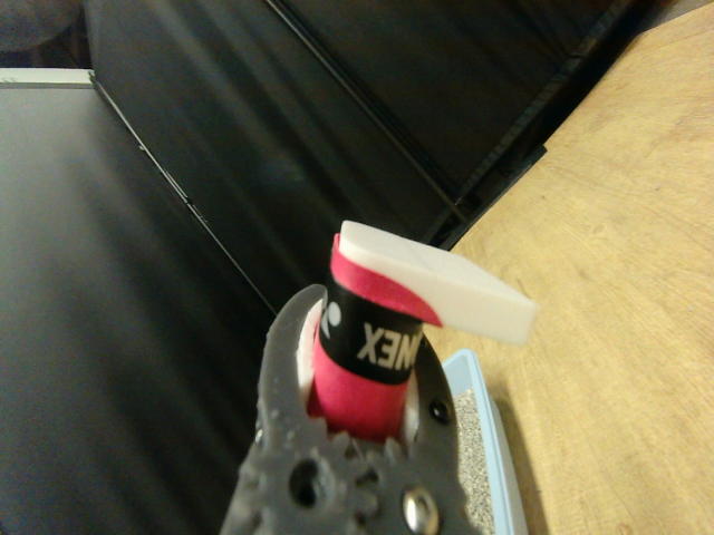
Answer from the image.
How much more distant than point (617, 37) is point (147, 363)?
It's 20.7 centimetres farther away.
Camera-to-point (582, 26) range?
Estimated at 46.6 centimetres.
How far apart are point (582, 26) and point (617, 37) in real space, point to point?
Roughly 5.0 centimetres.
